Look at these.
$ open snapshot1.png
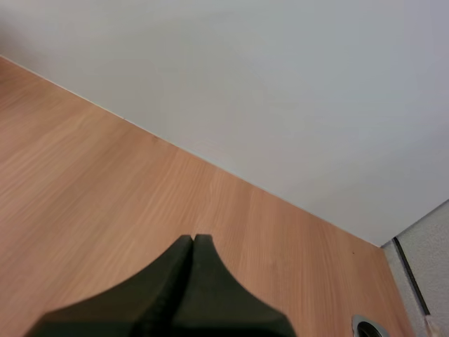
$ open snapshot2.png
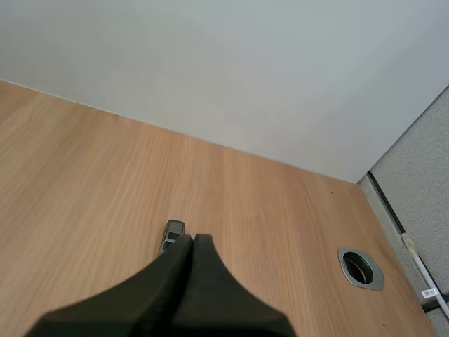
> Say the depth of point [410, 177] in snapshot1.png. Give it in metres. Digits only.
0.489
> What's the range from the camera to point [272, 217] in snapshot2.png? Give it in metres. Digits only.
0.457
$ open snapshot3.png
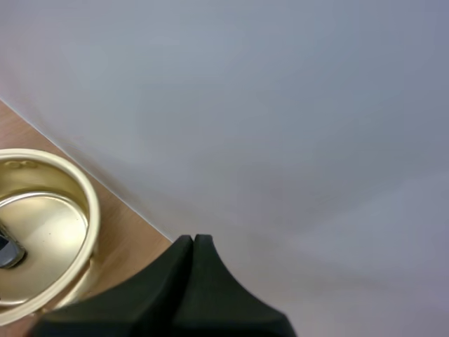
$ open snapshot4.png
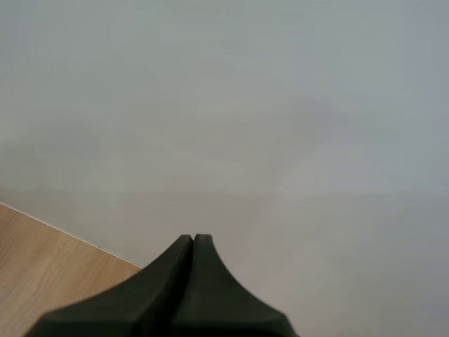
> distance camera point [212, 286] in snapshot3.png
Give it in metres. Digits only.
0.071
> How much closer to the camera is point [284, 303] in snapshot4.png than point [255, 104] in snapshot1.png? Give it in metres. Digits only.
0.112
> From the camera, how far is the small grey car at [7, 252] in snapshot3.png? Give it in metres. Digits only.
0.289
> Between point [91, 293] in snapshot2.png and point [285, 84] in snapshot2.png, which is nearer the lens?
point [91, 293] in snapshot2.png
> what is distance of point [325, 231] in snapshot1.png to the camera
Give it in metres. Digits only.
0.555
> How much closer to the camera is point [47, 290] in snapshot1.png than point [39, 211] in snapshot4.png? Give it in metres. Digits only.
0.128
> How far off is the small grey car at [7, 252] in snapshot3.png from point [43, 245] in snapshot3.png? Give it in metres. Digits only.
0.032
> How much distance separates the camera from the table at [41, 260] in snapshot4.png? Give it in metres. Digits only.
0.406
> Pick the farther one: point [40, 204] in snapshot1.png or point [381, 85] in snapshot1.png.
point [381, 85] in snapshot1.png
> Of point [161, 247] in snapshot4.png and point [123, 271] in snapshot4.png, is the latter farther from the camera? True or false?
True
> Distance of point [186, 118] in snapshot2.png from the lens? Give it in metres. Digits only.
0.513
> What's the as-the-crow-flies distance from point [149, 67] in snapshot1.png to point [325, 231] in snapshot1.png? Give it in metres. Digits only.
0.458
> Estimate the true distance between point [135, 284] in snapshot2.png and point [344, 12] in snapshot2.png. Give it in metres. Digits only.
0.458
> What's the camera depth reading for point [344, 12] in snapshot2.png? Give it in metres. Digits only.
0.392
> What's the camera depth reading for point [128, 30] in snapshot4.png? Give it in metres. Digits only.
0.178
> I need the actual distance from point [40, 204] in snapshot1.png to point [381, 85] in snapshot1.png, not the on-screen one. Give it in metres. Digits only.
0.502
